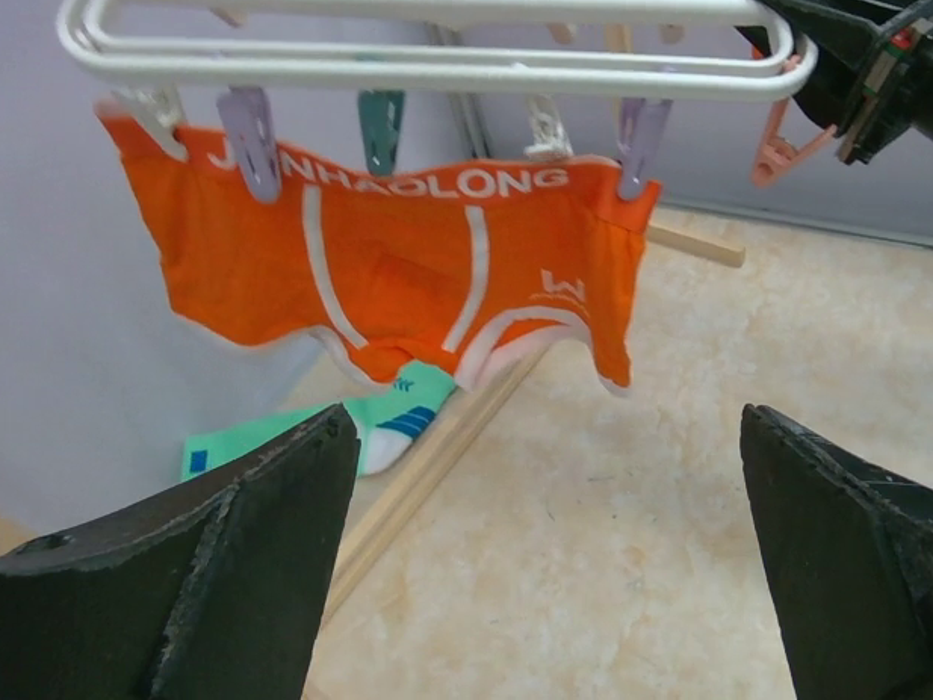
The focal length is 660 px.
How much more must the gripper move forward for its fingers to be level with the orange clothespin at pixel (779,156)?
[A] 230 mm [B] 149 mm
A
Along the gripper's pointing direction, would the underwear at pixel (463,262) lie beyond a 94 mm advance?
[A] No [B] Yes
B
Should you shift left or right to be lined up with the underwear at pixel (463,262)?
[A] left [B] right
A
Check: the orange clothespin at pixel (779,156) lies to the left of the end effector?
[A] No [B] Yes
A
